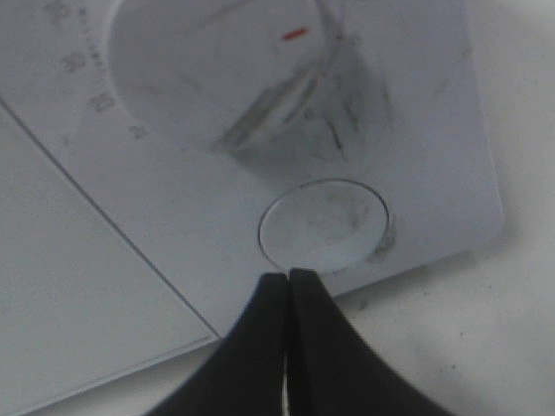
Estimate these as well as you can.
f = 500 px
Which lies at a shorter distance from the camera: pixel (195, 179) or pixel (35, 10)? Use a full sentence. When pixel (195, 179) and pixel (35, 10) are compared by distance to the camera, the closer is pixel (35, 10).
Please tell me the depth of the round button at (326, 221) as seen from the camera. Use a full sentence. Relative to the camera, the round button at (326, 221) sits at a depth of 0.134 m.
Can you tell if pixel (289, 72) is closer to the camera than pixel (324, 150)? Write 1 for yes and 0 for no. 1
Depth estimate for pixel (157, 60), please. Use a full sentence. The distance from the camera to pixel (157, 60) is 0.082 m.
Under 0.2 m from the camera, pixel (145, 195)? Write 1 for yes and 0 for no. 1
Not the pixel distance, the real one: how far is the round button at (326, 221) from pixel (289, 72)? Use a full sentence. As the crow flies, the round button at (326, 221) to pixel (289, 72) is 0.056 m.
